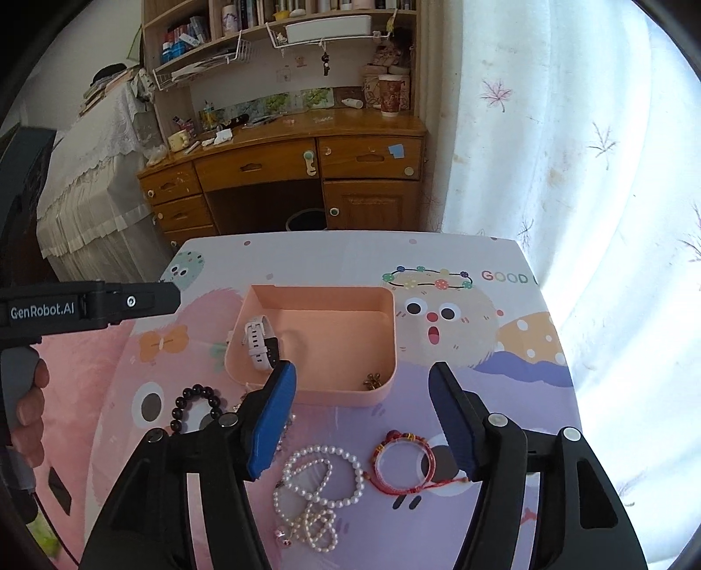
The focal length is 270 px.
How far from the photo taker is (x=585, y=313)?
0.240m

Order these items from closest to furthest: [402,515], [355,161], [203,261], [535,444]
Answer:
1. [535,444]
2. [402,515]
3. [203,261]
4. [355,161]

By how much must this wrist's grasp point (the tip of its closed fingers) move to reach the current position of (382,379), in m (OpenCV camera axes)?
(0.020, 0.047, 0.154)

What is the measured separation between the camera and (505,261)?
402 mm

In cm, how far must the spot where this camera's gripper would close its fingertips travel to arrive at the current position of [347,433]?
15.5

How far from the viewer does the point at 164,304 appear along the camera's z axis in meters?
0.124

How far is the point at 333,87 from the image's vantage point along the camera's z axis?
97.8cm

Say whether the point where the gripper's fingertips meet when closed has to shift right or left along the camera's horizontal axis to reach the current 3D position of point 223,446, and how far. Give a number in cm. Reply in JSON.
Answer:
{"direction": "left", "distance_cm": 4.3}

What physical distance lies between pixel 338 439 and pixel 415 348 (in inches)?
5.37

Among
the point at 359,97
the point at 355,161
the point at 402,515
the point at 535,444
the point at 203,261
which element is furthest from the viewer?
the point at 359,97

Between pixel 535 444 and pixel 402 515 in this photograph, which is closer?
pixel 535 444

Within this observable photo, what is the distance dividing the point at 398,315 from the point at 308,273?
5.87 inches

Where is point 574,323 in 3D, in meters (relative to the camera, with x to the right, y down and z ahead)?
(0.270, 0.028, 0.266)

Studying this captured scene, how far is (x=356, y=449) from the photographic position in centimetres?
23.8

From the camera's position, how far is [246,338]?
26.0 centimetres

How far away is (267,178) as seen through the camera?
84.0 centimetres

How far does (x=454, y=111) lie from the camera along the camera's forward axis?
1.494ft

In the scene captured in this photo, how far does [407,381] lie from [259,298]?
8.28 inches

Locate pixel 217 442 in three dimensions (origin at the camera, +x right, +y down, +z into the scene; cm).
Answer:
(-4.4, 4.3, 6.5)

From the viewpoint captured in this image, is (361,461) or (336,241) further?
(336,241)

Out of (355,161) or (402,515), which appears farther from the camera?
(355,161)

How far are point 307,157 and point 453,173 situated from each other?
51.2 cm

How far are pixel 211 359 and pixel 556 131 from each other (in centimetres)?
54.3

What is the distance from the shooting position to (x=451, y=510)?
0.190 meters

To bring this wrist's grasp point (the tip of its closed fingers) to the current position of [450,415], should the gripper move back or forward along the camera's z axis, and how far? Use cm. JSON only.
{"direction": "back", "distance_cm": 4.0}

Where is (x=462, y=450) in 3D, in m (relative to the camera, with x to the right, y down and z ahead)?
(0.032, 0.048, 0.074)

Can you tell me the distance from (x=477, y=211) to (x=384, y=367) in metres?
0.417
